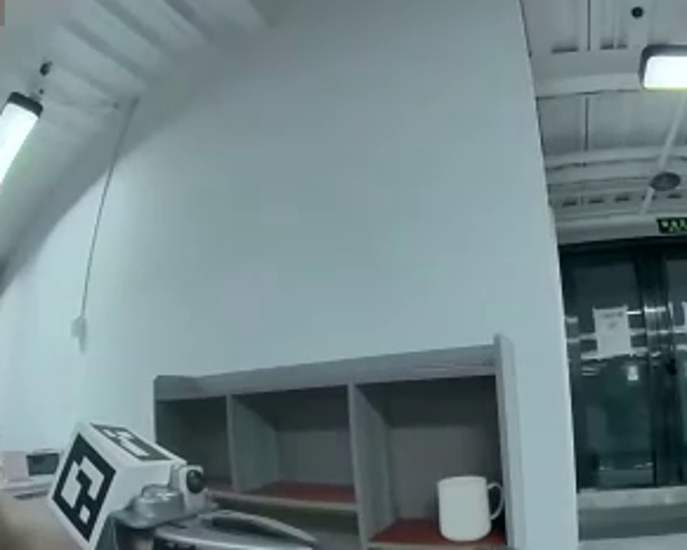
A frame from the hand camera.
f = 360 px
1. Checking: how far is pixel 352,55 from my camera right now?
110.6 centimetres
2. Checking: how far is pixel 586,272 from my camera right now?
285.1 centimetres
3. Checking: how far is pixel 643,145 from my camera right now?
185.8 centimetres
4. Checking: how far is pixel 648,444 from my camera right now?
203.6 centimetres
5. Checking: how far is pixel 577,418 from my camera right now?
248.7 centimetres
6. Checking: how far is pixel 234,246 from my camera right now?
108.7 centimetres
